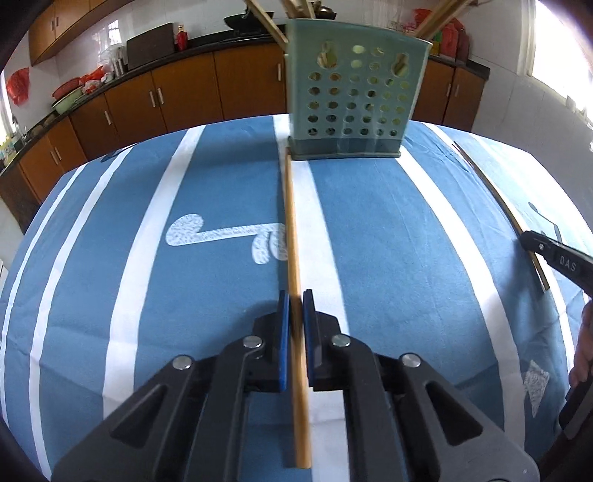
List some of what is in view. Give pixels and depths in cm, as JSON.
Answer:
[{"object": "tabletop", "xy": [111, 259], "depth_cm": 14.7}, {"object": "chopstick", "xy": [291, 230], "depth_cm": 16.1}, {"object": "green holder", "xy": [355, 92], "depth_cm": 17.1}]

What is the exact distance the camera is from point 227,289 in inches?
5.33

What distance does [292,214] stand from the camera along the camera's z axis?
170 mm

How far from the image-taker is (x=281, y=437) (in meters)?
0.082

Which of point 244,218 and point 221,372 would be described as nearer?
point 221,372

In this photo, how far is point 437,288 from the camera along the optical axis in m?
0.132

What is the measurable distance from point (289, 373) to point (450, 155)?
328 mm

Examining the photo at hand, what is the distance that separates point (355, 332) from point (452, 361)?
0.224 ft

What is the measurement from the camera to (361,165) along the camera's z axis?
0.721 feet

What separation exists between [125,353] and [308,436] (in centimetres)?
12.0

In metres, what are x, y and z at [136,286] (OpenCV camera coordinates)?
(-0.116, 0.032, 0.134)

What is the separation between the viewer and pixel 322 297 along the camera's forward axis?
132 millimetres

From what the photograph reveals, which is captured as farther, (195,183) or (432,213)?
(195,183)

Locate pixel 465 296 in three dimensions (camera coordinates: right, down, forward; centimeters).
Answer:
(12.1, 3.9, 12.6)

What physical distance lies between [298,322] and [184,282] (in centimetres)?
8.0

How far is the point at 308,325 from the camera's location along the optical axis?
0.089 meters

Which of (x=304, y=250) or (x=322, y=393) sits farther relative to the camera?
(x=304, y=250)

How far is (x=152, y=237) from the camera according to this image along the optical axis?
0.162m
